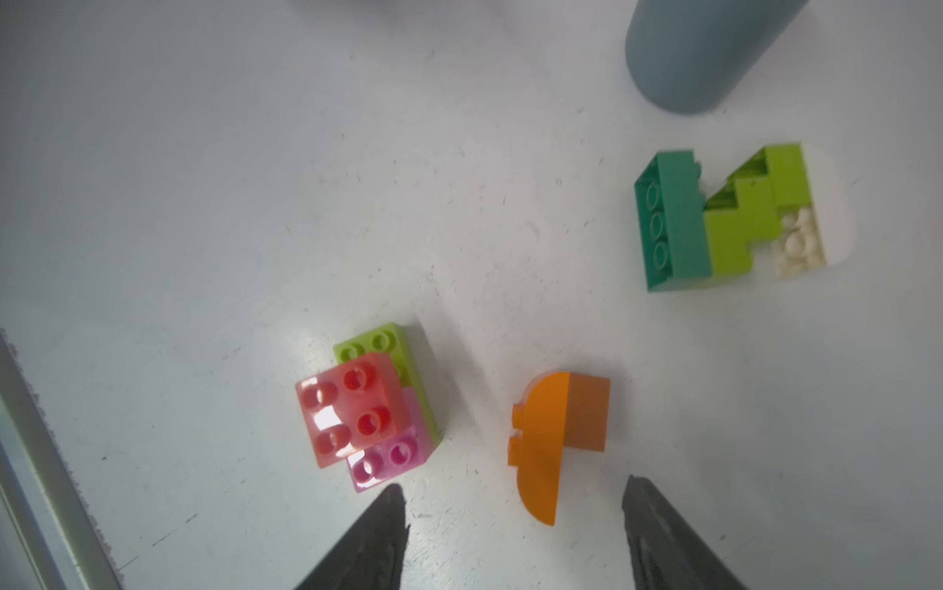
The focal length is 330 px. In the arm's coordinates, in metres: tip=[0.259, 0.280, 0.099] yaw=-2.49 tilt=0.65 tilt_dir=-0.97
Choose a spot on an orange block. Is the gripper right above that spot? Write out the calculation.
Orange block: at (561, 416)
Where the gripper would land: (496, 440)
Offset right in the image ~ 0.028 m
Offset up in the image ~ 0.015 m
Image right, in the arm's axes = (cos(yaw), sin(yaw)) = (cos(-2.49), sin(-2.49)) = (-0.795, -0.606)
Image up, in the arm's axes = (-sin(yaw), cos(yaw)) = (0.606, -0.795)
Move = offset right * image right + offset up * image up = 0.028 * (-0.795, -0.606) + 0.015 * (0.606, -0.795) = (-0.013, -0.029) m
New position = tip + move = (0.259, 0.280) + (-0.013, -0.029) = (0.246, 0.251) m
Distance to move = sqrt((-0.013)**2 + (-0.029)**2) = 0.032 m
Lined up (within 0.02 m)? 0.032 >= 0.02, so no
